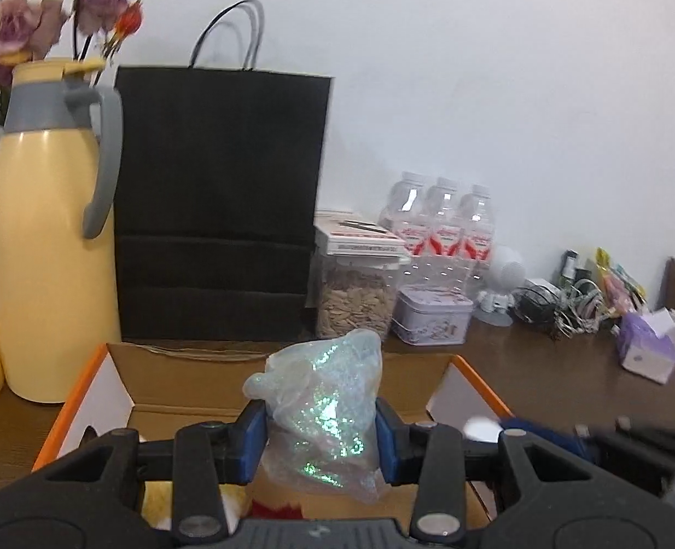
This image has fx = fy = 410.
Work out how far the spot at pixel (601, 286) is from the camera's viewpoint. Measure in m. Roughly 0.743m.
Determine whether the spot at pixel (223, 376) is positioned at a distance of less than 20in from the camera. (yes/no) Yes.
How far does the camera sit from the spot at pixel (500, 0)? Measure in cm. Roughly 55.7cm.
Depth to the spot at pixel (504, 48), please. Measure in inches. Roughly 23.2in.
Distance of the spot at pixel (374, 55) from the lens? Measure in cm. Roughly 54.5cm.
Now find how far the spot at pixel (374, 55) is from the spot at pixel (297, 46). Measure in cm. Roughly 11.6cm.
